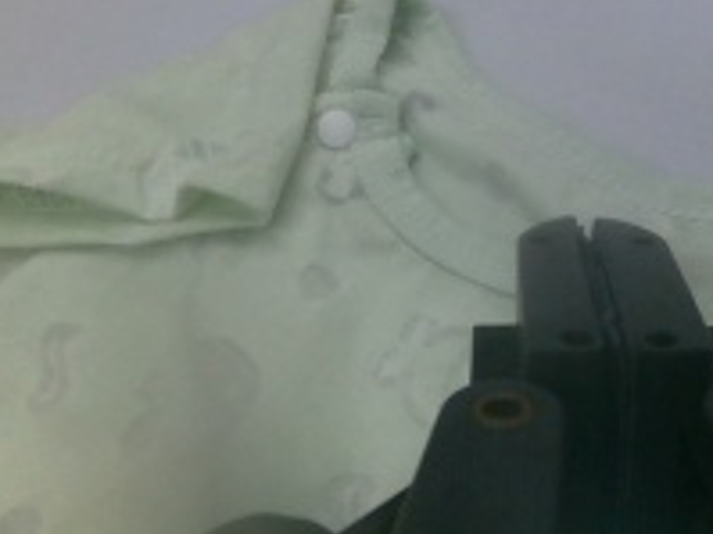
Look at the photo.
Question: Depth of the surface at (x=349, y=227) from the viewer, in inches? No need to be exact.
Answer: The surface at (x=349, y=227) sits about 7 inches away.

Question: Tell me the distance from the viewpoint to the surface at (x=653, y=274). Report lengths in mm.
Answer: It's roughly 86 millimeters from the lens.

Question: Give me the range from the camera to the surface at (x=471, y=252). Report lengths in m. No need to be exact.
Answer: 0.16 meters.

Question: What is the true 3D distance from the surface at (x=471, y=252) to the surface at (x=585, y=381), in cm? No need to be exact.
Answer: Roughly 9 centimeters in a straight line.

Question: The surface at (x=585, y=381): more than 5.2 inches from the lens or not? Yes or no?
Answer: no

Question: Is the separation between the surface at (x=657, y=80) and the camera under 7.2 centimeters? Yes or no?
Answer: no

